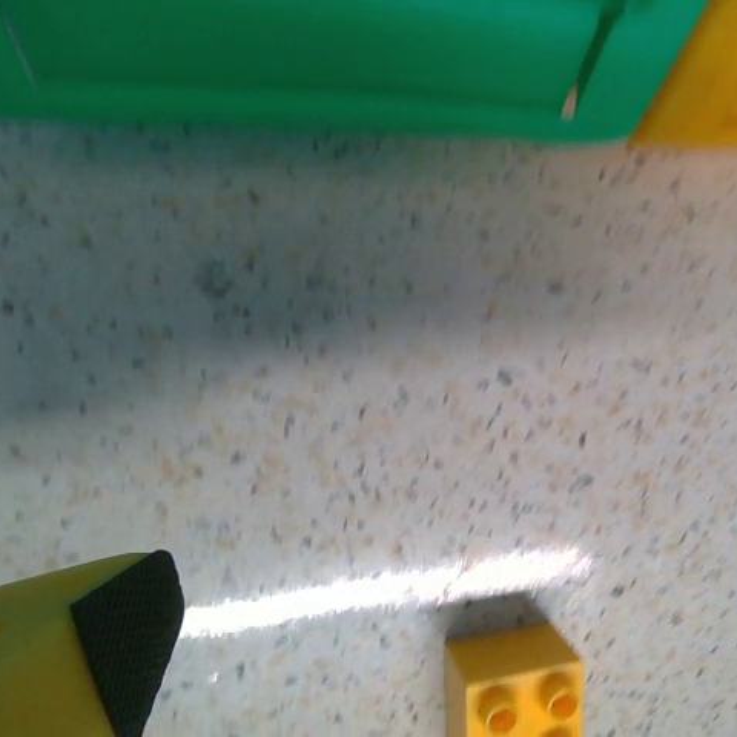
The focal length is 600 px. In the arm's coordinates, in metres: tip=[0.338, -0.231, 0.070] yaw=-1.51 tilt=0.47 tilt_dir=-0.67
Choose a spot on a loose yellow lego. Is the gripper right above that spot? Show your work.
Loose yellow lego: pixel (515, 691)
Spot straight below the gripper: (388, 477)
Error right in the picture ≈ 0.026 m
Error up in the picture ≈ -0.052 m
Picture right, in the arm's axes = (cos(yaw), sin(yaw)) = (cos(-1.51), sin(-1.51)) = (0.061, -0.998)
Picture up, in the arm's axes = (-sin(yaw), cos(yaw)) = (0.998, 0.061)
Move = error right × picture right + error up × picture up = 0.026 × (0.061, -0.998) + (-0.052) × (0.998, 0.061) = (-0.050, -0.029) m
New position = tip + move = (0.338, -0.231) + (-0.050, -0.029) = (0.288, -0.260) m
Length of the move = √((-0.050)² + (-0.029)²) = 0.058 m
Lined up (within 0.02 m)? 0.058 ≥ 0.02, so no
